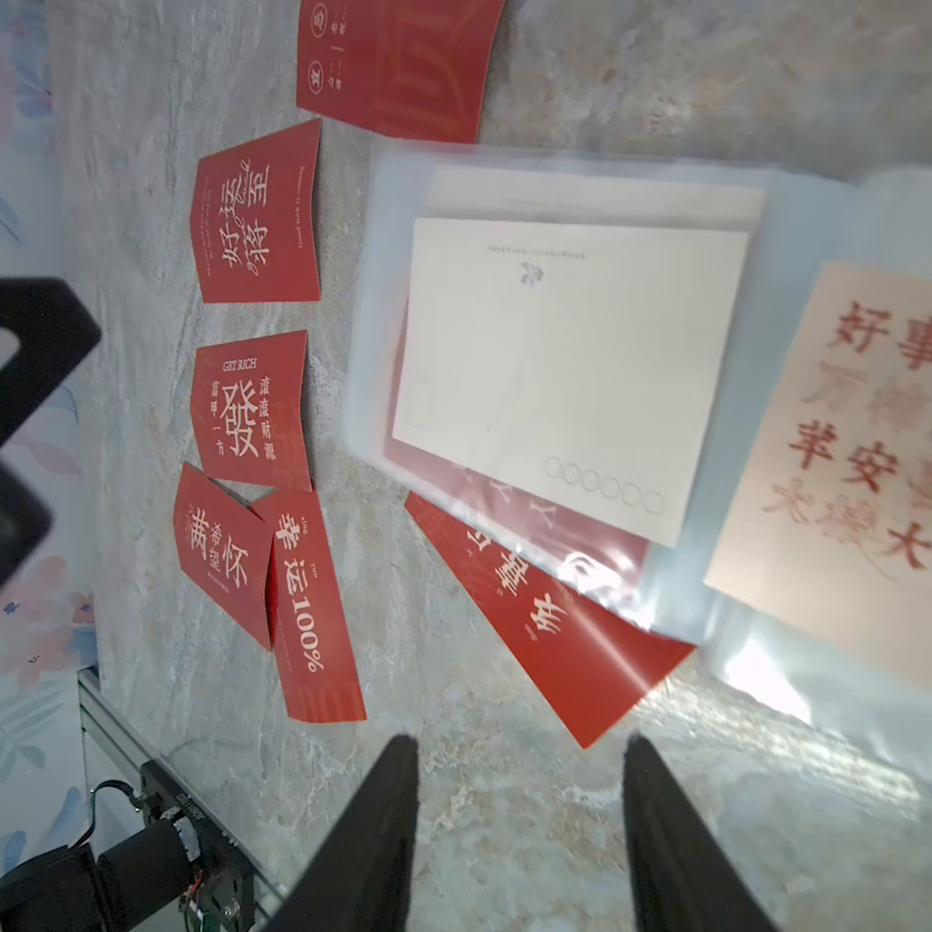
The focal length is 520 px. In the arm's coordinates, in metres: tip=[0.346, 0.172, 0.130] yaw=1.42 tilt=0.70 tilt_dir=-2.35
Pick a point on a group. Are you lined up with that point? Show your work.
Group: at (307, 614)
Going straight down, the gripper lands at: (696, 608)
Gap right in the image: about -0.255 m
Gap up in the image: about -0.059 m
Image right, in the arm's axes = (cos(yaw), sin(yaw)) = (cos(1.42), sin(1.42)) = (0.150, 0.989)
Image up, in the arm's axes = (-sin(yaw), cos(yaw)) = (-0.989, 0.150)
Move = gap right * image right + gap up * image up = -0.255 * (0.150, 0.989) + (-0.059) * (-0.989, 0.150) = (0.020, -0.261) m
New position = tip + move = (0.346, 0.172) + (0.020, -0.261) = (0.366, -0.089) m
Length of the move = sqrt(0.020^2 + (-0.261)^2) = 0.262 m
Lined up (within 0.02 m)? 0.262 >= 0.02, so no
